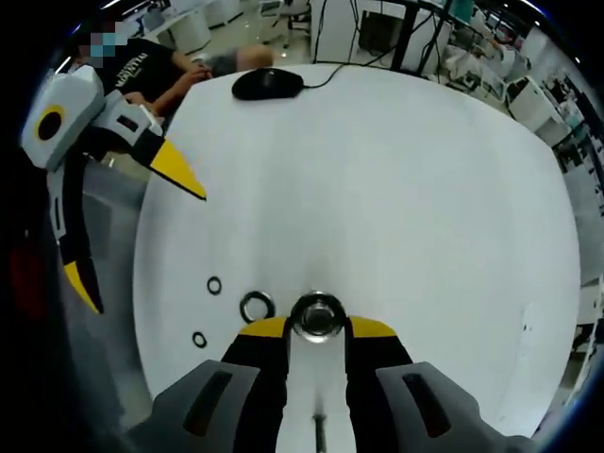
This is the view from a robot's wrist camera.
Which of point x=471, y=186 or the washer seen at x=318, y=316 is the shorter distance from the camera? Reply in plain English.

For point x=471, y=186 versus the washer seen at x=318, y=316, closer to the camera is the washer seen at x=318, y=316.

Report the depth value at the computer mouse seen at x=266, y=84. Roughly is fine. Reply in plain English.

The range from the camera to the computer mouse seen at x=266, y=84 is 226 mm.

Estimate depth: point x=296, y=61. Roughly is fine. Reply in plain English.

The photo places point x=296, y=61 at a depth of 1352 mm.

